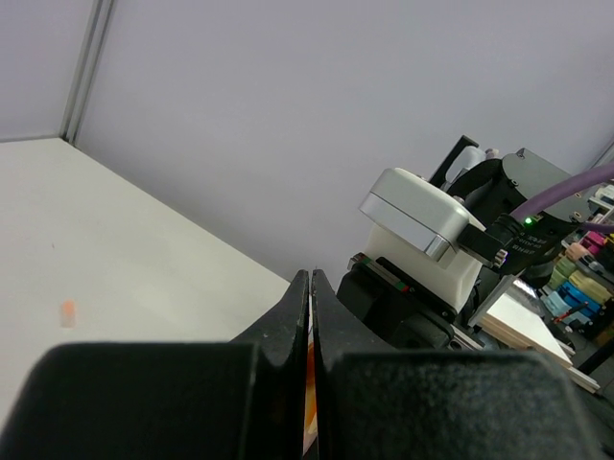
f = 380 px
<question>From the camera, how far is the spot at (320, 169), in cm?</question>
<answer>80.3 cm.</answer>
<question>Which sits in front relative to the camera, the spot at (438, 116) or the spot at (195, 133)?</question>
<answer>The spot at (438, 116).</answer>
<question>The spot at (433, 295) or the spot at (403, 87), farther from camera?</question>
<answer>The spot at (403, 87).</answer>
